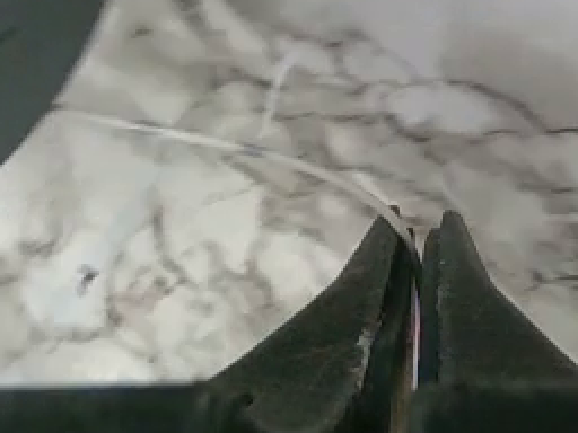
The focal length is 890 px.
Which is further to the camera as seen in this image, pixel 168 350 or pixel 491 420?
pixel 168 350

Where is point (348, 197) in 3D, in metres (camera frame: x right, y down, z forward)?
(0.018, -0.006, 0.272)

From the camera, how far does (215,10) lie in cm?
29.5

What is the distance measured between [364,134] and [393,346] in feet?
0.592

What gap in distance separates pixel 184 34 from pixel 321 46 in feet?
0.169

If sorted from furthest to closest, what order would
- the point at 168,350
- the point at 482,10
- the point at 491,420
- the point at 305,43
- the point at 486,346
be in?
the point at 168,350 → the point at 305,43 → the point at 482,10 → the point at 486,346 → the point at 491,420

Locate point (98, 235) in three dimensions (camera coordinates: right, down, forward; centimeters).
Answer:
(-6.3, 0.5, 31.9)

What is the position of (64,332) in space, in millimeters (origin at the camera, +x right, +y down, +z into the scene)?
(-74, 38, 327)

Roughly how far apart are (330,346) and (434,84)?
178 millimetres

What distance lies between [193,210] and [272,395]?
22.4 centimetres

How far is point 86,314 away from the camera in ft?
1.057

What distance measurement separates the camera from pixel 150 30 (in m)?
0.308

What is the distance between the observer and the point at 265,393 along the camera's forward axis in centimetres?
8.0

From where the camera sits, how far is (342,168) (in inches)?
10.76

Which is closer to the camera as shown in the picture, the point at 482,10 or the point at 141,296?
the point at 482,10

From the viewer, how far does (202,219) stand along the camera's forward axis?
0.299 m

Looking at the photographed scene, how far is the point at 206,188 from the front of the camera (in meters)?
0.298

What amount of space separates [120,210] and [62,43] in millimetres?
212

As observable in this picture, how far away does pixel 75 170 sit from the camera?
32.4 cm

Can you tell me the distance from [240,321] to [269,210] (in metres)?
0.036

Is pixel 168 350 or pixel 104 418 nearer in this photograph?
pixel 104 418

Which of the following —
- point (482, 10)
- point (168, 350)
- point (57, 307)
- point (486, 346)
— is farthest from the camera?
point (57, 307)

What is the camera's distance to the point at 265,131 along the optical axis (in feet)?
0.940
